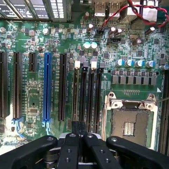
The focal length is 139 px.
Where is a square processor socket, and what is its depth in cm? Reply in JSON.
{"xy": [130, 123], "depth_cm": 19.2}
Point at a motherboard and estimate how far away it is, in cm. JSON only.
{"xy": [39, 42], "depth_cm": 18.6}
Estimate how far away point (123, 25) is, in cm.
18.3
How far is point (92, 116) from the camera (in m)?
0.192
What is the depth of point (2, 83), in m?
0.181
